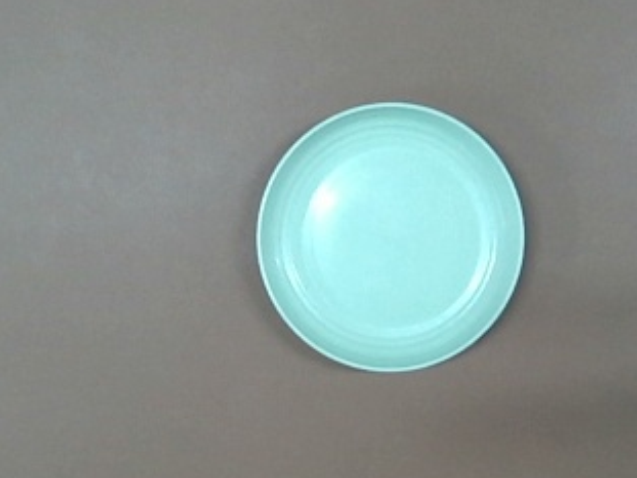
Compute the depth of the mint plate seen at (392,239) in camera coordinates. In cm, please.
I'd say 61.3 cm.
The spot at (400,470) is how far from the camera? In cm, please.
It's 62.5 cm away.
does the spot at (345,154) sit further than 200 cm away from the lens
No
